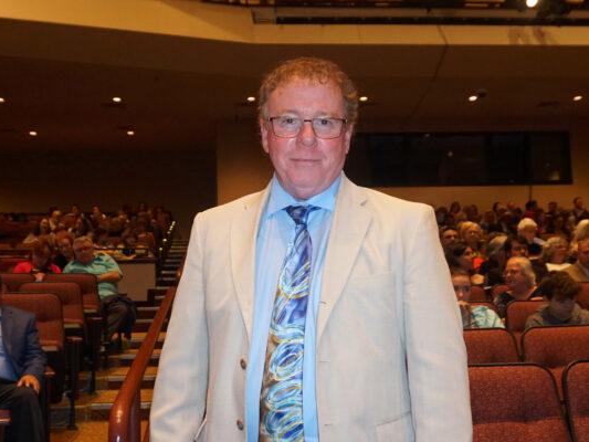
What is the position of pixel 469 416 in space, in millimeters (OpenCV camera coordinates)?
(333, 372, 1424)

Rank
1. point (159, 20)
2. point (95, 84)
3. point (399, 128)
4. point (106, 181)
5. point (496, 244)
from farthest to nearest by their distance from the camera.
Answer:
1. point (106, 181)
2. point (399, 128)
3. point (95, 84)
4. point (159, 20)
5. point (496, 244)

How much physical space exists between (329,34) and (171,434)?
8608 mm

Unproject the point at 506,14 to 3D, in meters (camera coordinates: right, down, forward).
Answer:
(2.80, -2.72, 9.83)

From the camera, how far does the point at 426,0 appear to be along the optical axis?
30.9 ft

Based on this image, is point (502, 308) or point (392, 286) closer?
point (392, 286)

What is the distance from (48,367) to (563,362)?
2.99m

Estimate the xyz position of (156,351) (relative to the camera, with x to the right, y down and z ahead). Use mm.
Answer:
(-1186, 1125, 6457)

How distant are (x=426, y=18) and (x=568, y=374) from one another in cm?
746

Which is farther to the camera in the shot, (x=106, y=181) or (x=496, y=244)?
(x=106, y=181)

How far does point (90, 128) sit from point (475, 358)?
1360cm

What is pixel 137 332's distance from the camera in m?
7.68

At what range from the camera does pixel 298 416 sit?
144 centimetres

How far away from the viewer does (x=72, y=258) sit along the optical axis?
794 centimetres

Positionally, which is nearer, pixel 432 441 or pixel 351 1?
pixel 432 441

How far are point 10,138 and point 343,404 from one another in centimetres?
1734

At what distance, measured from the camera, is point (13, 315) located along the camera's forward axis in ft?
14.5

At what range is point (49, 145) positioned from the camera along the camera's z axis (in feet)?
61.1

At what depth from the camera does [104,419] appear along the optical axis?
522 cm

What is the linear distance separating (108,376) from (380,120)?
10.0 m

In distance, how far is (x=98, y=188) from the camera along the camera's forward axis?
20.4 m

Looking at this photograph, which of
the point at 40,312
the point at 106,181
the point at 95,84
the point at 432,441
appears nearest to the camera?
the point at 432,441

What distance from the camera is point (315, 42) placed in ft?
31.6
